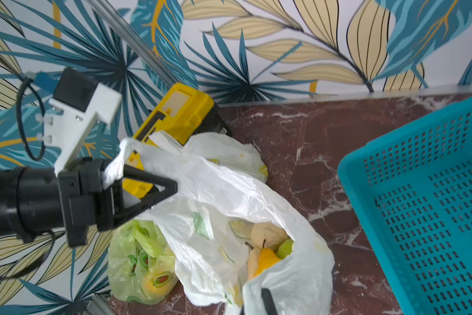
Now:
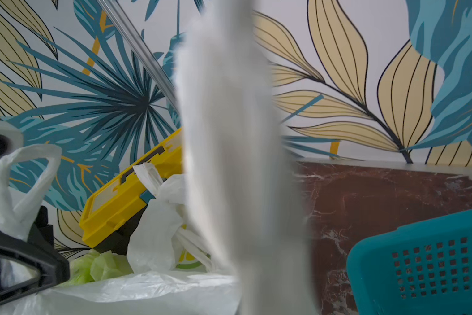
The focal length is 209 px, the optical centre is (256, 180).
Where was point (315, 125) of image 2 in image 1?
[295, 70]
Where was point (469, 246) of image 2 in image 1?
[406, 146]
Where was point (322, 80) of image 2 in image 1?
[301, 30]
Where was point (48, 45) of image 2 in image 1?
[9, 22]
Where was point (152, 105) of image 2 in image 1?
[130, 68]
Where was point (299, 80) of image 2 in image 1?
[280, 30]
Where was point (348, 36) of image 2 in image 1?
out of view
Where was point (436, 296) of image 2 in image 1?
[388, 180]
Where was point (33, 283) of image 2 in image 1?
moved
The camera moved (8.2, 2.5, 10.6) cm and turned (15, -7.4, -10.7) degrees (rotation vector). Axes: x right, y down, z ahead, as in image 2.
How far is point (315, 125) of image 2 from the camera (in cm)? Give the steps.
Same point in image 1: (295, 70)
Lens distortion: small, but non-square pixels can throw off triangulation
Depth ~ 49.5 cm
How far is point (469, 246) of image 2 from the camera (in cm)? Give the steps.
Same point in image 1: (406, 146)
Lens distortion: small
Without the rotation = (406, 146) rotated by (-15, 7.4, 10.7) degrees = (452, 235)
Shift in x = 452 - 469 = -17 px
Pixels from centre = 452 - 256 = 196 px
Depth = (focal length * move right - pixels from centre * move ahead) / shift = (209 * 8.2 - 196 * 10.6) / (-17) = (1713.8 - 2077.6) / (-17) = -363.8 / (-17) = 21.4 cm
